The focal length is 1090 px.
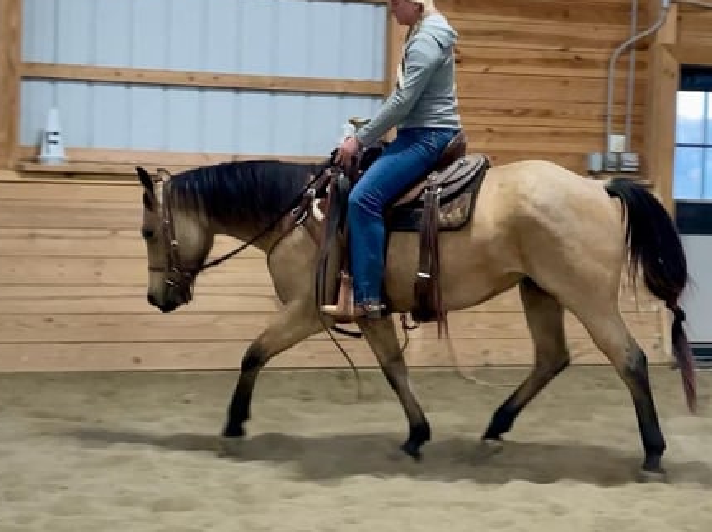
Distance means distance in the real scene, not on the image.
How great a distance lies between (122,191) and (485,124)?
6.72 feet

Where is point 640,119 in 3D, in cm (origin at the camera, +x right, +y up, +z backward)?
(169, 87, -631)

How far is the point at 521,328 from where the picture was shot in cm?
605

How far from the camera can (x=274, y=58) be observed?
6.11 metres

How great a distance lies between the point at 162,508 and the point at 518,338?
9.97 ft

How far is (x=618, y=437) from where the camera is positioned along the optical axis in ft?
14.8

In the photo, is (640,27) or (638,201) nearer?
(638,201)

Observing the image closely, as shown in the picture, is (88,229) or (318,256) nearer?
(318,256)

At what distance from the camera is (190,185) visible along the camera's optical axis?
407 cm

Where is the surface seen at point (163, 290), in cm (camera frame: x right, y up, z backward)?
(-72, -9, -417)

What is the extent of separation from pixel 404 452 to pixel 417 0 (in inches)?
65.7

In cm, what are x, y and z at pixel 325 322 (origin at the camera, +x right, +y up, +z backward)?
(-11, -20, -391)

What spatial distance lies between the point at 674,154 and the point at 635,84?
1.56 ft

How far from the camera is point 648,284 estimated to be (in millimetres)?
3783

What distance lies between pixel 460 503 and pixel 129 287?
2823 mm

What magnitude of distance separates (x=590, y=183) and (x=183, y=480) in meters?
1.74

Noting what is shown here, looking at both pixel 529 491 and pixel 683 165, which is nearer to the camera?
pixel 529 491

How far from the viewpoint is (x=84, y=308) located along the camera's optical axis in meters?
5.77

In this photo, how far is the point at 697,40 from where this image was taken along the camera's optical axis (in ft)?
20.4

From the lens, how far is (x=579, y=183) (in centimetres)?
381

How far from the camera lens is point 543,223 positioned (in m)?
3.72
